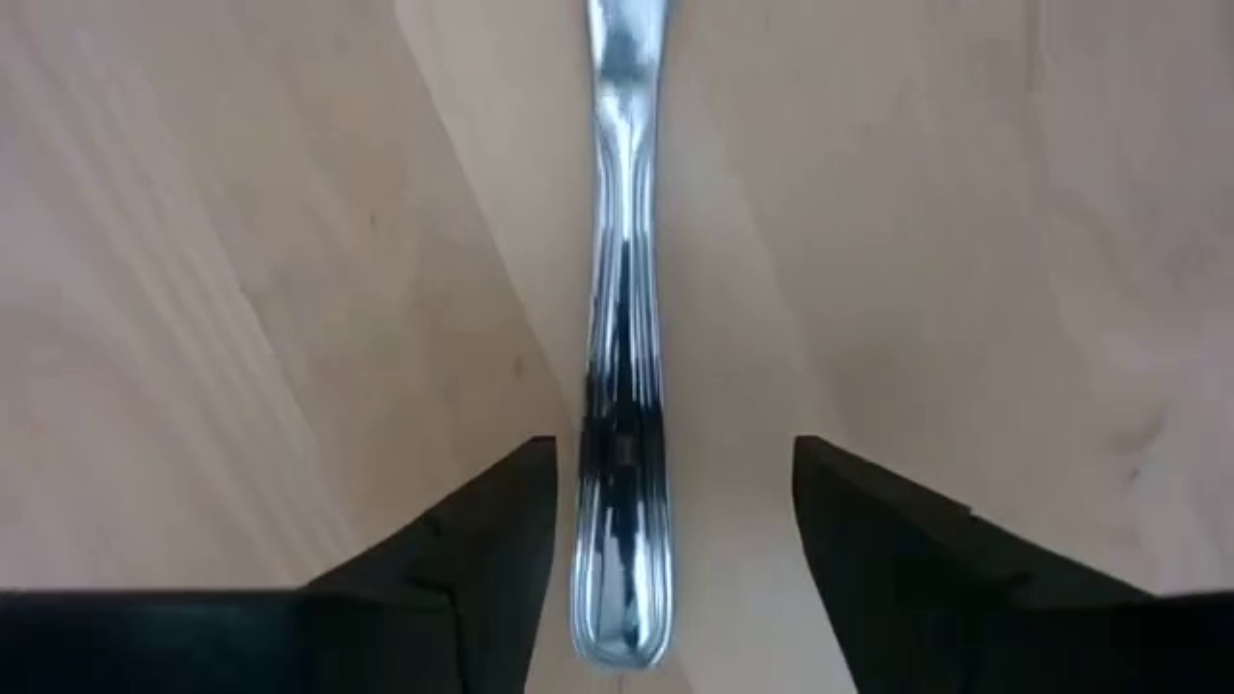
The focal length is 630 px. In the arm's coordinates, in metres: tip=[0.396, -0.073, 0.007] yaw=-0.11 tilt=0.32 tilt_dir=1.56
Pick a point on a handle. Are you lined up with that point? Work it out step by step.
Handle: at (623, 550)
Going straight down, the gripper lands at: (675, 439)
Error right in the picture ≈ -0.011 m
Error up in the picture ≈ -0.020 m
Picture right, in the arm's axes = (cos(yaw), sin(yaw)) = (cos(-0.11), sin(-0.11)) = (0.994, -0.110)
Picture up, in the arm's axes = (-sin(yaw), cos(yaw)) = (0.110, 0.994)
Move = error right * picture right + error up * picture up = -0.011 * (0.994, -0.110) + (-0.020) * (0.110, 0.994) = (-0.013, -0.019) m
Target = tip + move = (0.396, -0.073) + (-0.013, -0.019) = (0.383, -0.092) m
Length of the move = sqrt((-0.013)^2 + (-0.019)^2) = 0.023 m
Lined up (within 0.02 m)? 0.023 >= 0.02, so no
